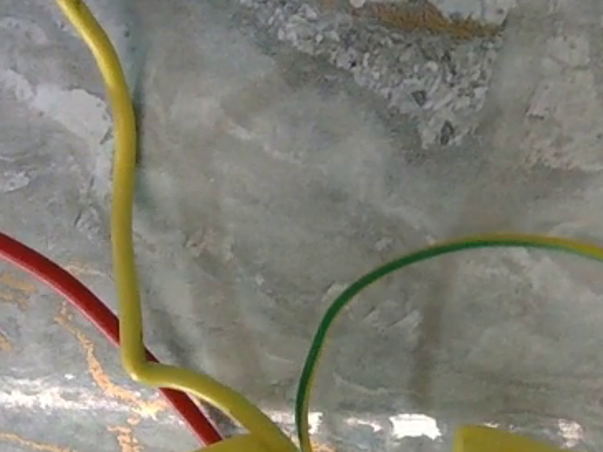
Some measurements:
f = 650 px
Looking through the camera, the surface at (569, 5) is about 0.089 m away.
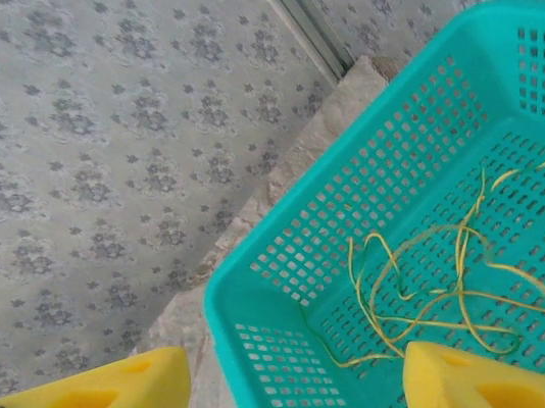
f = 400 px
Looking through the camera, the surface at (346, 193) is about 0.349 m away.
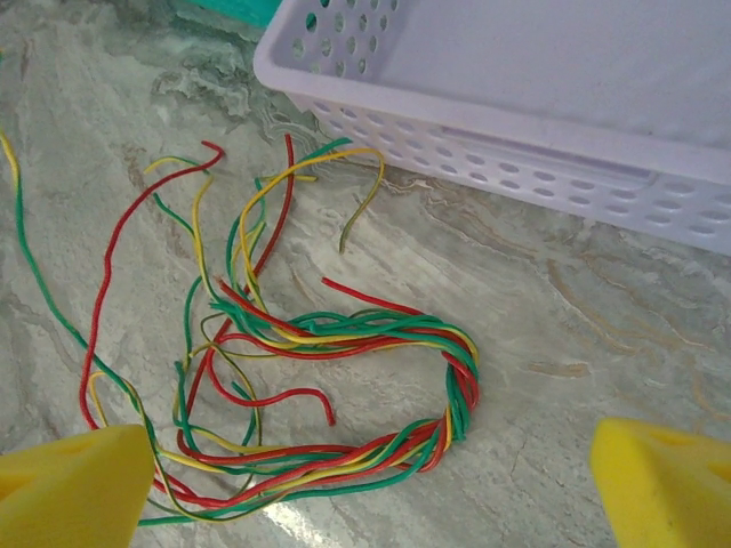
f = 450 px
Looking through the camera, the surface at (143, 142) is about 0.327 m away.
